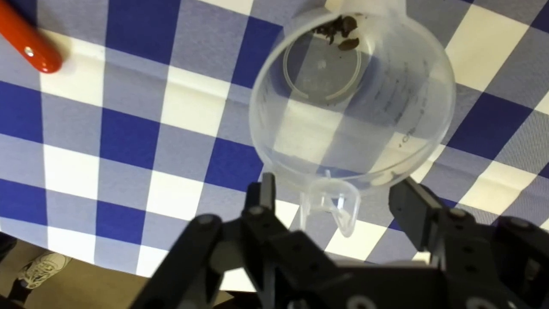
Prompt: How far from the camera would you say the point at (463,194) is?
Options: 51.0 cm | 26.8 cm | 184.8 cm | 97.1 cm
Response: 26.8 cm

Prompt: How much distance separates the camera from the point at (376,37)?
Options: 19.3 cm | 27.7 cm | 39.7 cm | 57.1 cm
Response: 19.3 cm

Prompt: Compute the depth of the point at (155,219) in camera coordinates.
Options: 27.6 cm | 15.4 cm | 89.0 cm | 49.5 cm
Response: 27.6 cm

